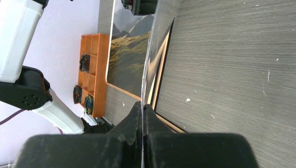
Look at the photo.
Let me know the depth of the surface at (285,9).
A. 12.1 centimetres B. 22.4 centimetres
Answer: B
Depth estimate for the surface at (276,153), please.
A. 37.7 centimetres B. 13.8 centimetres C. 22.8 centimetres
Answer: C
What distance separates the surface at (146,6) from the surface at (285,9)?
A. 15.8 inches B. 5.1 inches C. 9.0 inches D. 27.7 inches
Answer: C
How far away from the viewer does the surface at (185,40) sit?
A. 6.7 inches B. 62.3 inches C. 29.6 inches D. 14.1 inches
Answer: D
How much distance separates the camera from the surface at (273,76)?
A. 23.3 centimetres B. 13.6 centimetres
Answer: A
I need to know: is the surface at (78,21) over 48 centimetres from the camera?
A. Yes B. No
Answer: A
